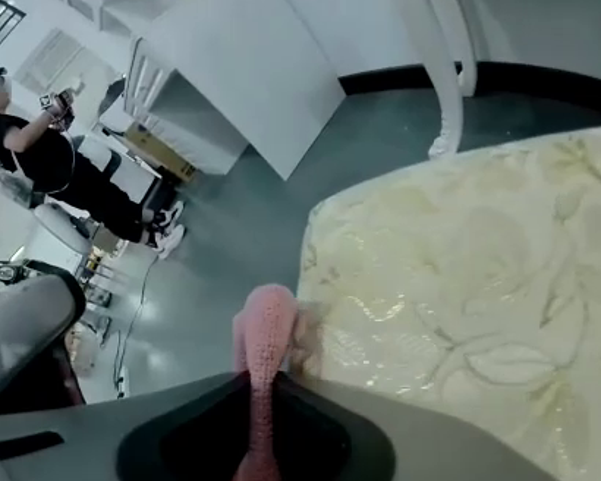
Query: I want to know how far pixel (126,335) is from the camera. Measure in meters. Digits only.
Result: 1.152
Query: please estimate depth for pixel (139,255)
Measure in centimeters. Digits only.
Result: 168.1
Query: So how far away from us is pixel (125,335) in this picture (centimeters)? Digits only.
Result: 116.5
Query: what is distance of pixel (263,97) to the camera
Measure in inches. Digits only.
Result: 30.4
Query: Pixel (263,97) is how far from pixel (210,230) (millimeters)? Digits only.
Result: 697
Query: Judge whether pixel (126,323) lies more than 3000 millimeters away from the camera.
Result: Nope.
